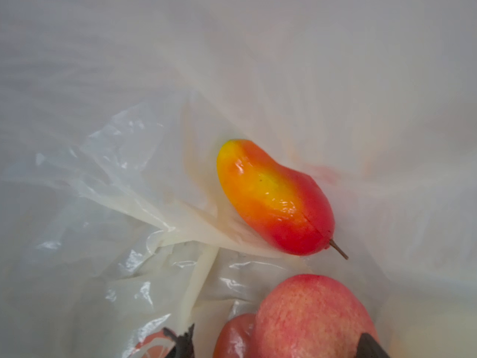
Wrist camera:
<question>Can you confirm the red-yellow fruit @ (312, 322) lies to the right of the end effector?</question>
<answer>Yep.</answer>
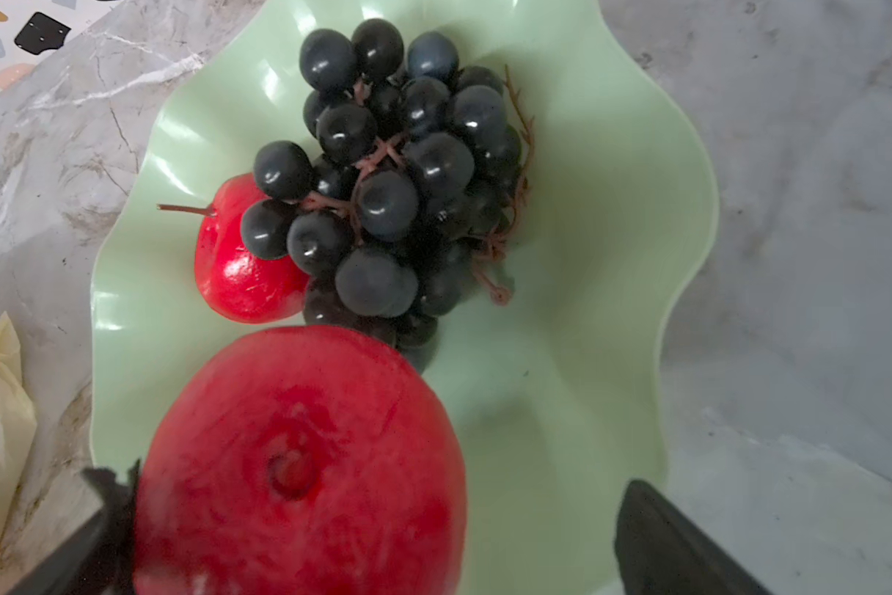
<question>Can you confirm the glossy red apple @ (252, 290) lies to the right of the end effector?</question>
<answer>Nope.</answer>
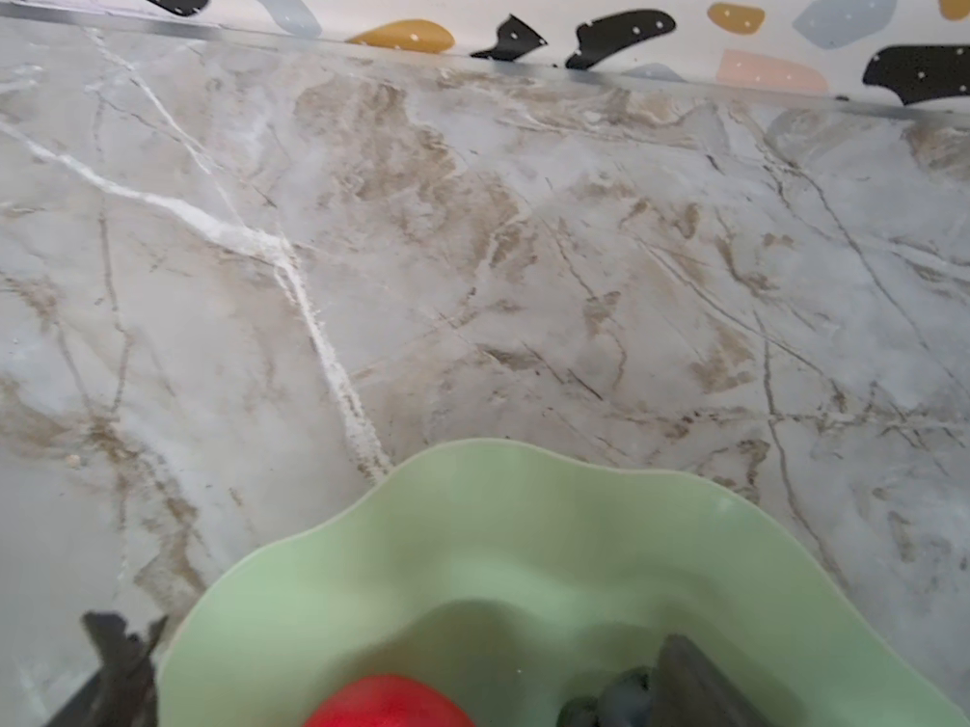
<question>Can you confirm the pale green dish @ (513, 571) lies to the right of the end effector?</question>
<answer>Yep.</answer>
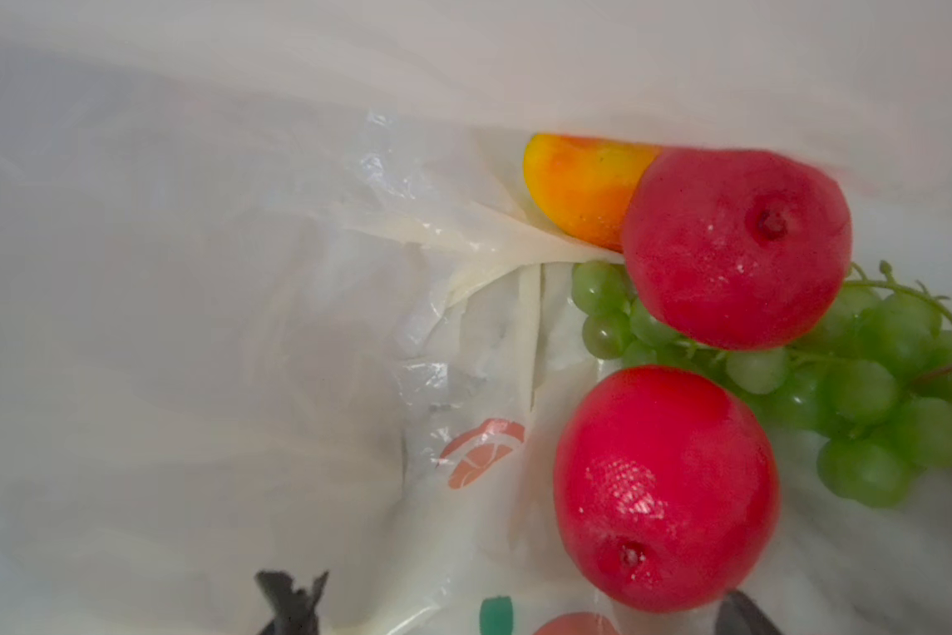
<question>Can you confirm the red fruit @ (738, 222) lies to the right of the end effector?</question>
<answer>Yep.</answer>
